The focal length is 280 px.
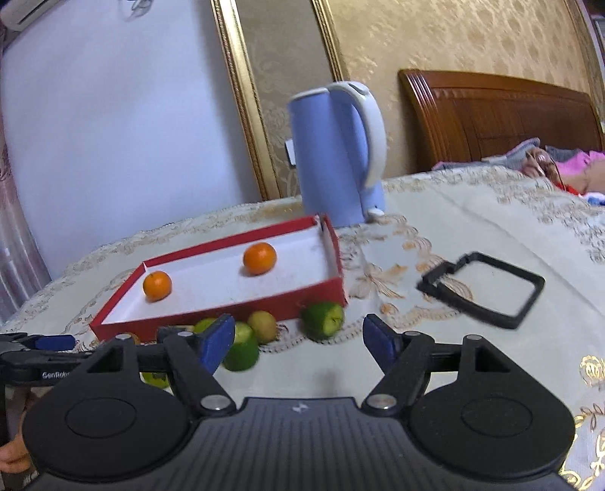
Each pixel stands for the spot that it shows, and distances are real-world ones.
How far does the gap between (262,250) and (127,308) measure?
0.230 m

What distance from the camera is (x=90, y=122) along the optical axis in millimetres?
868

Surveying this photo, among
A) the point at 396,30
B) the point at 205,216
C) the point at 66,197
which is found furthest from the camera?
the point at 66,197

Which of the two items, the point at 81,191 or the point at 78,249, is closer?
the point at 81,191

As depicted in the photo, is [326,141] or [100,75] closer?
[326,141]

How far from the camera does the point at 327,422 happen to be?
50 millimetres

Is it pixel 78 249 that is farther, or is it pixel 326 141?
pixel 78 249

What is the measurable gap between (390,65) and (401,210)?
32.53 inches

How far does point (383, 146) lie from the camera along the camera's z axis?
37.5cm

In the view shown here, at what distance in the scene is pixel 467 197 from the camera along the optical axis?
0.457 meters

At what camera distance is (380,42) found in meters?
0.874

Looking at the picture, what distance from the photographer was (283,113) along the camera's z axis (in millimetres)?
910

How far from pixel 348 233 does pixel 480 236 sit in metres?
0.198

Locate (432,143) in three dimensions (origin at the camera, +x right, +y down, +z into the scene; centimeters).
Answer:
(49.9, -40.7, 92.3)

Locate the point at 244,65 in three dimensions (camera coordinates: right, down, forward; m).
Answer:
(-0.189, -0.644, 0.812)

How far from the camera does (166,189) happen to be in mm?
1031

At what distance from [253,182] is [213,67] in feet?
1.638

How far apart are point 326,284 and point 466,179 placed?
523mm

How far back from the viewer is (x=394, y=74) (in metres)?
0.930

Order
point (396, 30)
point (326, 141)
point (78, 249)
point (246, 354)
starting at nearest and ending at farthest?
1. point (246, 354)
2. point (326, 141)
3. point (396, 30)
4. point (78, 249)

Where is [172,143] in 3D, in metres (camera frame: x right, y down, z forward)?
(-0.495, -0.425, 0.972)

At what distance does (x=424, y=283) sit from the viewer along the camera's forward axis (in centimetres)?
26.7

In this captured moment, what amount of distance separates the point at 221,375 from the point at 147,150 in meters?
1.053
